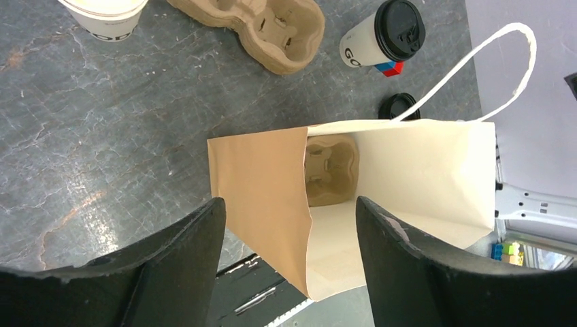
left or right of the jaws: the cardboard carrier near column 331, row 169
right
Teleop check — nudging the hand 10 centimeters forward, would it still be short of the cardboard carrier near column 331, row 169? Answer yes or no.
yes
